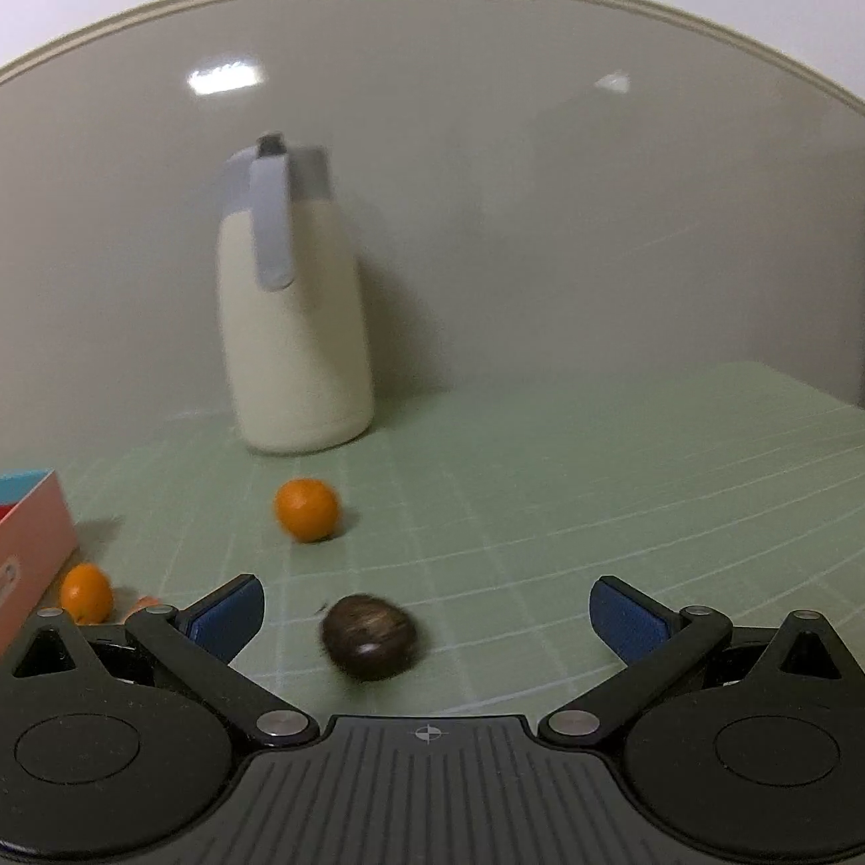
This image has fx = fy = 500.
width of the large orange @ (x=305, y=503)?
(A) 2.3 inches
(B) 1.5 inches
(B)
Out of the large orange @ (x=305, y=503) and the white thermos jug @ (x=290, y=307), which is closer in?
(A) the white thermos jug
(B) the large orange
(B)
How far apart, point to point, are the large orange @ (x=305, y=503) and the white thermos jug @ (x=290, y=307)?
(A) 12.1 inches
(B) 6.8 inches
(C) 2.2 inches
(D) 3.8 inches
(B)
